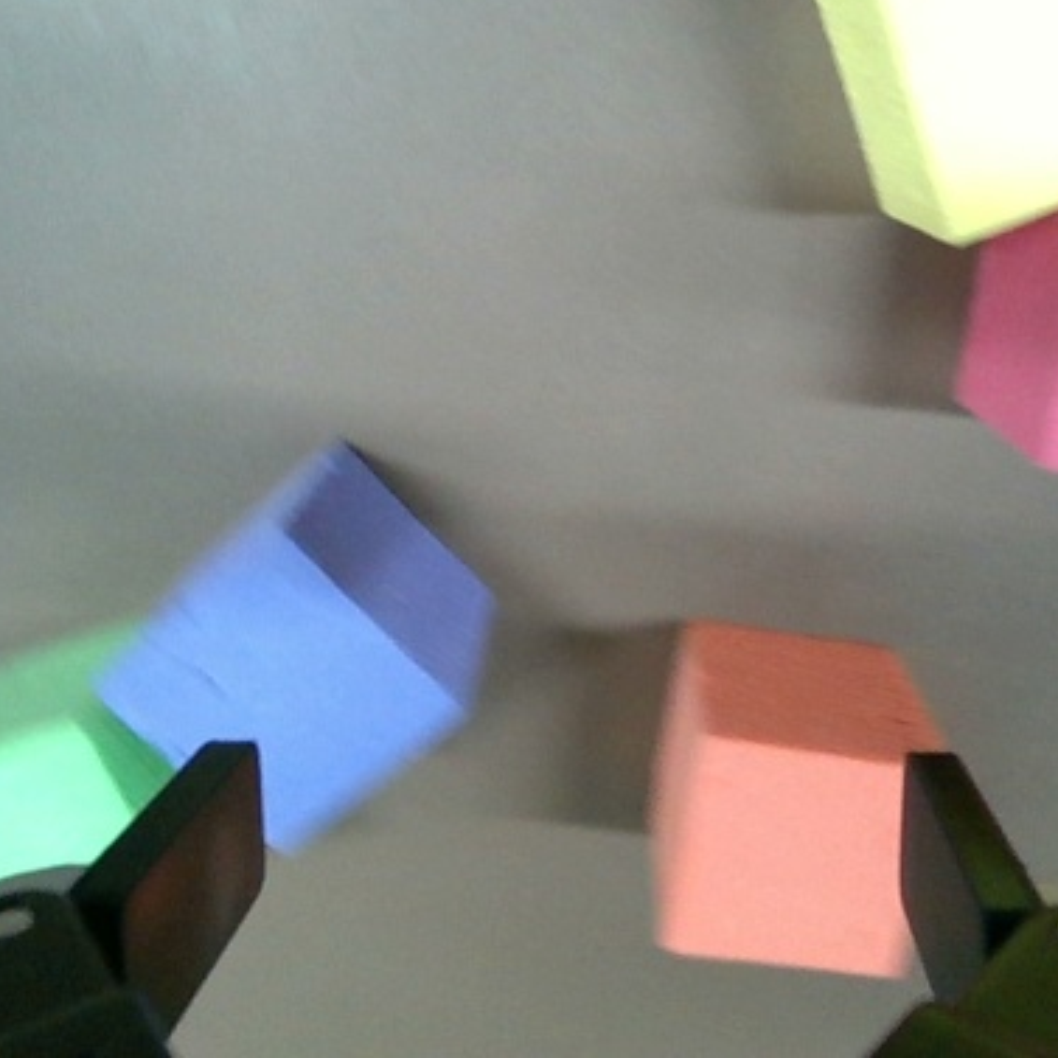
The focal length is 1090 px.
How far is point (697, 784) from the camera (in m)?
0.253
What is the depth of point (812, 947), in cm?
26.5
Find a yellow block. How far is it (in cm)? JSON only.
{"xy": [1031, 40], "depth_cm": 21.0}
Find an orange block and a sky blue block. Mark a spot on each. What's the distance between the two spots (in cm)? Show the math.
Orange block: pixel (789, 733), depth ~ 25.8 cm
Sky blue block: pixel (321, 638), depth ~ 23.8 cm
Gap across the image ~ 10.9 cm
Depth gap = 25.8 - 23.8 = 2.0 cm
Distance = sqrt(gap across the image**2 + depth gap**2) = sqrt(10.9**2 + 2.0**2) = 11.1 cm
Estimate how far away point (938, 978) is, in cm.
12.8
